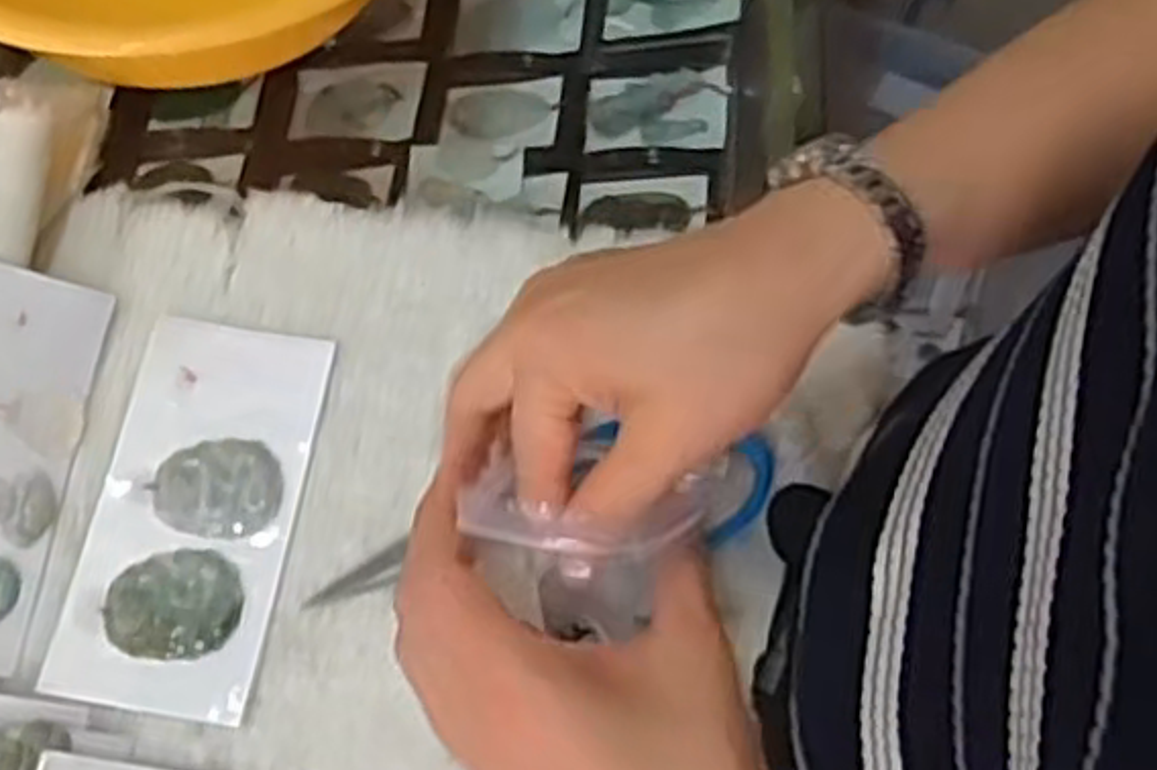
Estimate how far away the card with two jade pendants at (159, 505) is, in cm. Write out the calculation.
Endpoints: (239, 326), (138, 712)
True size ≈ 15.8 cm
Apparent size = √((239 - 138)² + (712 - 326)²) = 399 px
Focal length ≈ 1250 px
Depth = focal length × true size / apparent size = 1250 × 15.8 / 399 = 49.5 cm
